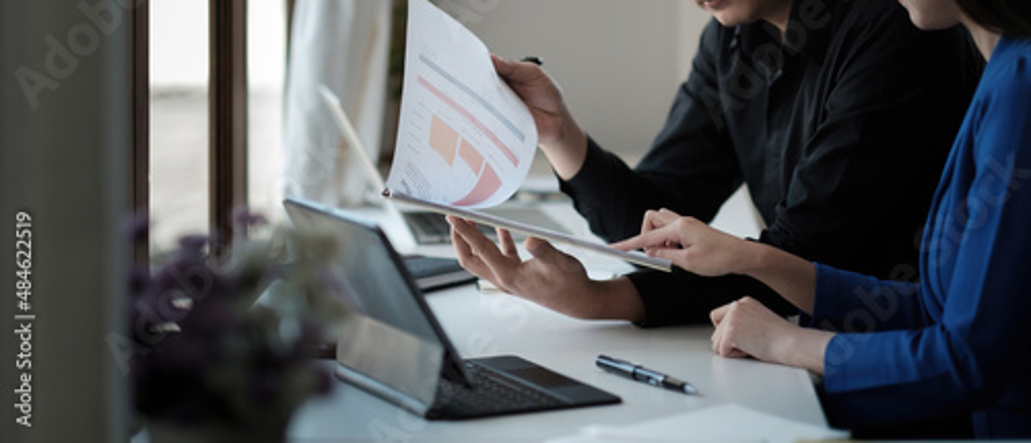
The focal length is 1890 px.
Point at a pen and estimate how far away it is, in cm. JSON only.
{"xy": [644, 373], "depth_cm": 209.7}
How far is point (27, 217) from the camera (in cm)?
154.7
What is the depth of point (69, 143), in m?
1.54
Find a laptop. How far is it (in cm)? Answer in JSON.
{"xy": [417, 338], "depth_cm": 192.7}
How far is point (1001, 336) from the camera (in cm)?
201.7
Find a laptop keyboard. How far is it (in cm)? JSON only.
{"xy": [493, 392], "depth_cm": 201.2}
